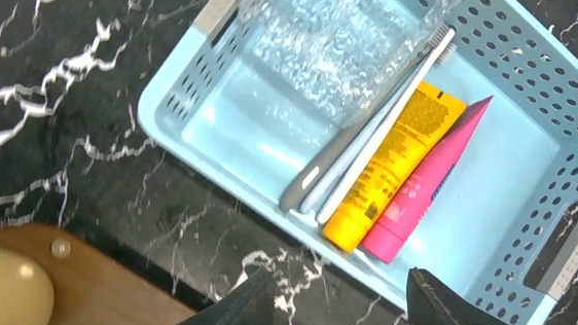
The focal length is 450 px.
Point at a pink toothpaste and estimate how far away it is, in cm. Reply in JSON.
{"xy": [387, 236], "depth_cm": 34.0}
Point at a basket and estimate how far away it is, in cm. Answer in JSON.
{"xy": [553, 155], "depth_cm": 39.9}
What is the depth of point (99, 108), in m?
0.315
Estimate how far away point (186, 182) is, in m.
0.332
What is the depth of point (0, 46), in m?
0.298
